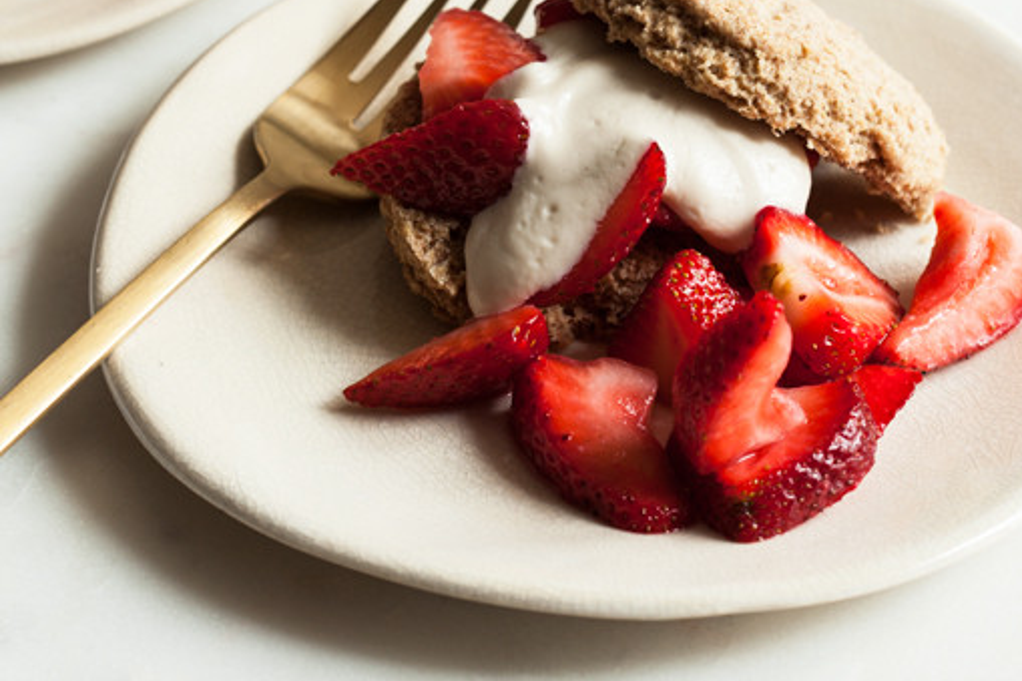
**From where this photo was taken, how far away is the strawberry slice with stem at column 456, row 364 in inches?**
About 20.3 in.

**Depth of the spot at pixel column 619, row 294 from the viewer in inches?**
About 21.3 in.

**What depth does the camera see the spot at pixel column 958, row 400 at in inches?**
Approximately 20.9 in.

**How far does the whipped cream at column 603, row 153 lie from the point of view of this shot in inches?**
It's about 21.0 in away.

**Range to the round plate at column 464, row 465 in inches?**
The depth is 20.4 in.

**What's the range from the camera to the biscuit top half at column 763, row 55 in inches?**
21.2 in, roughly.

